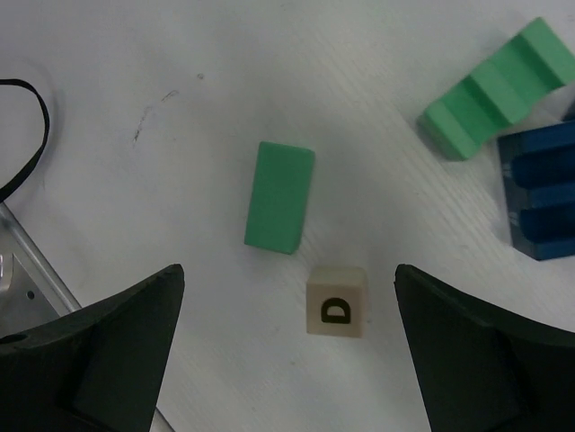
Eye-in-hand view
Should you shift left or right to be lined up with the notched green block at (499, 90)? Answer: right
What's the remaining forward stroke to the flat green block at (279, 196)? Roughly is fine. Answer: Looks like 0.05 m.
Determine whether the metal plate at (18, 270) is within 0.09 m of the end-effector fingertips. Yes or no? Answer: no
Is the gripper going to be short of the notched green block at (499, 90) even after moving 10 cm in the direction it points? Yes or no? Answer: no
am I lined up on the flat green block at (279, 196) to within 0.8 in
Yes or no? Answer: yes
